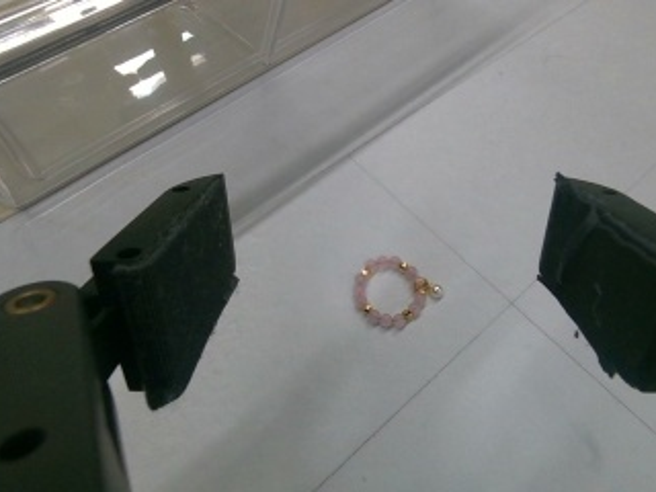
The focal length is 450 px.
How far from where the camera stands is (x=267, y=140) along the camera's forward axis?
20.3 cm

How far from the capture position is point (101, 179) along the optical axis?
0.646 ft

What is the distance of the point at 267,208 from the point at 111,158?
0.076 metres

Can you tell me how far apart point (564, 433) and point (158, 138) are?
200mm

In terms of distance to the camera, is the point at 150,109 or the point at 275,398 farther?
the point at 150,109

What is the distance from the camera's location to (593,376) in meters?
0.143

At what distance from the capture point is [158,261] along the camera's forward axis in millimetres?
76

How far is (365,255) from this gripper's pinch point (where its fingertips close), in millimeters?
64

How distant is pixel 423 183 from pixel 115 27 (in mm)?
121

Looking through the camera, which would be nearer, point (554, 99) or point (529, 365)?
point (529, 365)

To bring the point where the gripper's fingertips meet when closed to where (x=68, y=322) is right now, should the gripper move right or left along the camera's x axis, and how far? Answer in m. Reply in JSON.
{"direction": "left", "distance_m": 0.051}

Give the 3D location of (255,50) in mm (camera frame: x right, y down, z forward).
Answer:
(-35, -95, 219)

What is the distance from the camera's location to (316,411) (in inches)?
5.63

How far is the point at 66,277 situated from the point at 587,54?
26.4 cm

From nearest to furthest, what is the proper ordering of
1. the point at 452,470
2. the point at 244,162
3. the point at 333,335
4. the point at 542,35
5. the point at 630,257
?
the point at 630,257 < the point at 452,470 < the point at 333,335 < the point at 244,162 < the point at 542,35

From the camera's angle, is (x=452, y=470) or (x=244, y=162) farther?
(x=244, y=162)

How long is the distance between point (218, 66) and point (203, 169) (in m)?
0.056

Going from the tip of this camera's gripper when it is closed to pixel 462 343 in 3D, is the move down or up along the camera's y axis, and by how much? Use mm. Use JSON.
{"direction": "down", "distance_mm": 38}

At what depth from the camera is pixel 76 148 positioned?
0.656ft

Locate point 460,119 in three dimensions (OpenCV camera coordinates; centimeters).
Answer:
(6.2, -5.9, 20.4)

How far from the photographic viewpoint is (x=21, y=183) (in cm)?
19.0

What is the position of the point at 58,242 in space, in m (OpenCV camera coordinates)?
(-0.105, -0.001, 0.182)

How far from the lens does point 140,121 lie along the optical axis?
0.680 ft

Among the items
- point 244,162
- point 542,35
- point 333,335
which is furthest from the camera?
point 542,35

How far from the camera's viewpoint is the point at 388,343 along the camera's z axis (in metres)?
0.153

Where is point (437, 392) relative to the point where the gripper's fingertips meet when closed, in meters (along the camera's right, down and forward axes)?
(0.024, 0.053, 0.036)

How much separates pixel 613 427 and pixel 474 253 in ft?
0.240
